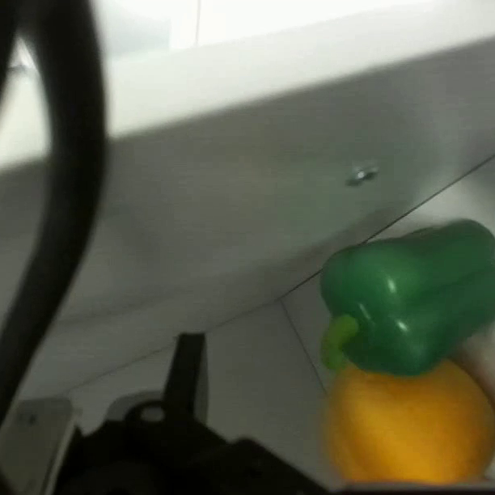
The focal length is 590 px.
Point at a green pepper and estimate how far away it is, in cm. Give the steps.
Location: (416, 288)
Endpoints: (397, 238), (429, 370)
Size in pixels = √((429 - 397)² + (370 - 238)²) = 136 px
Actual size ≈ 4.1 cm
Distance = focal length × actual size / size in pixels = 590 × 4.1 / 136 = 17.8 cm
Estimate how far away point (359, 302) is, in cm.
18.1
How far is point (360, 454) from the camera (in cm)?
20.9
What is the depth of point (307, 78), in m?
0.080
